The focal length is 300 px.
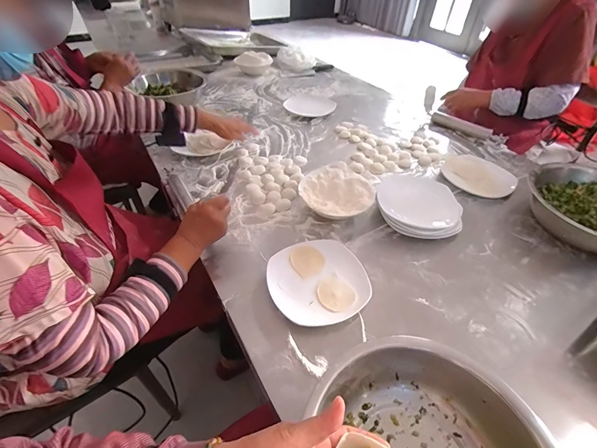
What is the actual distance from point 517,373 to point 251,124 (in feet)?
3.072

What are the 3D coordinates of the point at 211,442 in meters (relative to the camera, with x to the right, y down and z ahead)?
(-0.079, 0.199, 0.276)

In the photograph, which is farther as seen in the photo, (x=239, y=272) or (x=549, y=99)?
(x=549, y=99)

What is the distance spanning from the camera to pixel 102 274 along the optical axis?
0.491m

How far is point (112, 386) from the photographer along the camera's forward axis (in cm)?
63.2

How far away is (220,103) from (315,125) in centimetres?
38.6

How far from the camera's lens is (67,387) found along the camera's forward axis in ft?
1.647

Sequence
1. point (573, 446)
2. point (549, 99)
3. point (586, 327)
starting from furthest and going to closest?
point (549, 99) → point (586, 327) → point (573, 446)

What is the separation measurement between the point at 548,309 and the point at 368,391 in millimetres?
396

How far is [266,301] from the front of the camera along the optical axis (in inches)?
21.71

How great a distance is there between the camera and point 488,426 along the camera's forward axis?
1.311 feet

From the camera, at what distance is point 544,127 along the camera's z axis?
1059 mm

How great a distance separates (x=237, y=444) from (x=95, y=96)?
0.723 metres

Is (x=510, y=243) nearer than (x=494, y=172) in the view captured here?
Yes

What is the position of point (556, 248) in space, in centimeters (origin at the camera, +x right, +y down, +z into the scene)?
(57.7, 5.5, 67.5)

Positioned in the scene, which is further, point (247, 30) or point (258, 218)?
point (247, 30)

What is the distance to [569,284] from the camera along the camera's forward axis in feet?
1.997

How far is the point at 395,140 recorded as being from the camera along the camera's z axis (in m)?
0.991

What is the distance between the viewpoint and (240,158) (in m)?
0.878

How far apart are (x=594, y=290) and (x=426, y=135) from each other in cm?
61.8

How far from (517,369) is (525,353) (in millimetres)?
36

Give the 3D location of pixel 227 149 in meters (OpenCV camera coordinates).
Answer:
(-0.213, -0.225, 0.911)

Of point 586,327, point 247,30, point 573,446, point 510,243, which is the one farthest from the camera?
point 247,30
